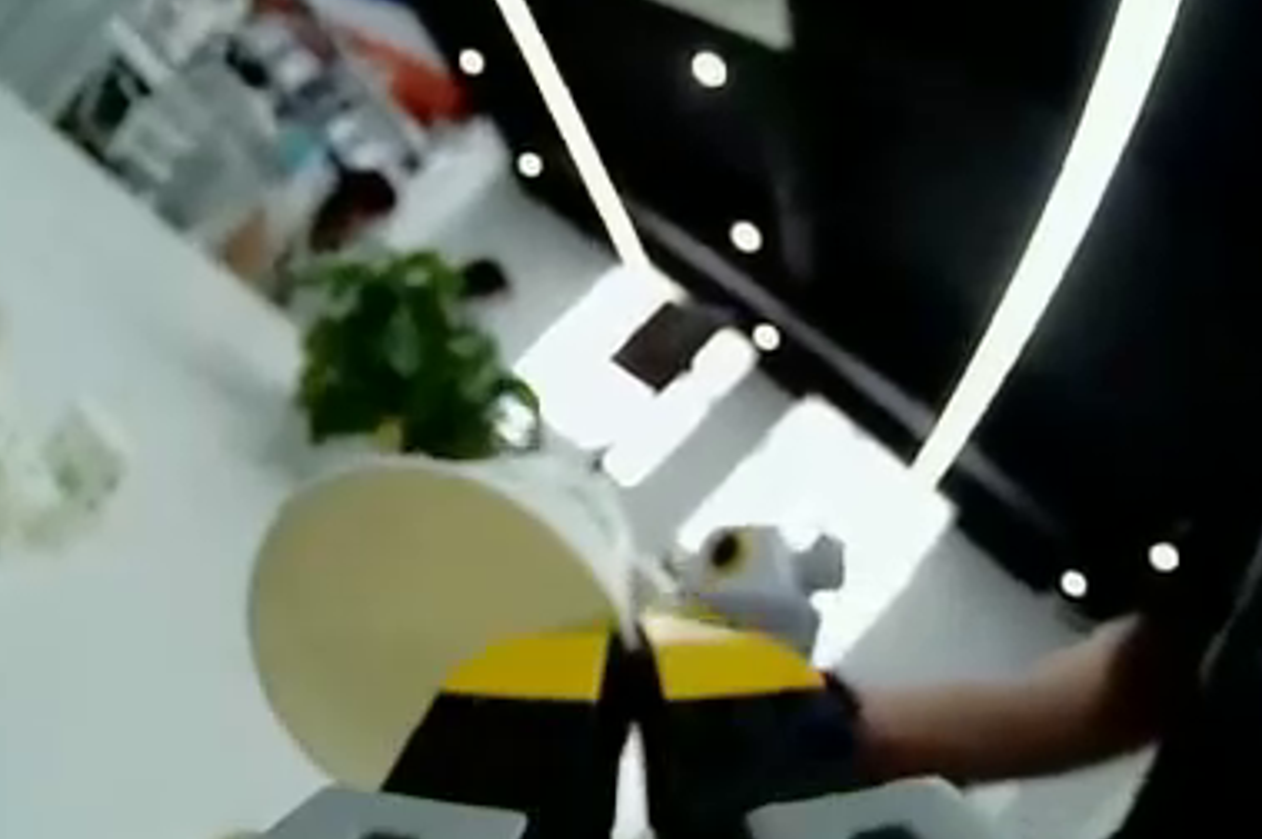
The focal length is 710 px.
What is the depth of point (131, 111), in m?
2.098
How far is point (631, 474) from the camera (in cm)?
532.7
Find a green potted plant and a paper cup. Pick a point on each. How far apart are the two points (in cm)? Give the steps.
Green potted plant: at (407, 354), depth ≈ 74.3 cm
Paper cup: at (421, 597), depth ≈ 10.7 cm
Offset in the image plane ≈ 19.3 cm
Depth offset = 74.3 − 10.7 = 63.6 cm
Distance = √(offset in the image plane² + depth offset²) = √(19.3² + 63.6²) = 66.5 cm
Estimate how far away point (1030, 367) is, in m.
3.382
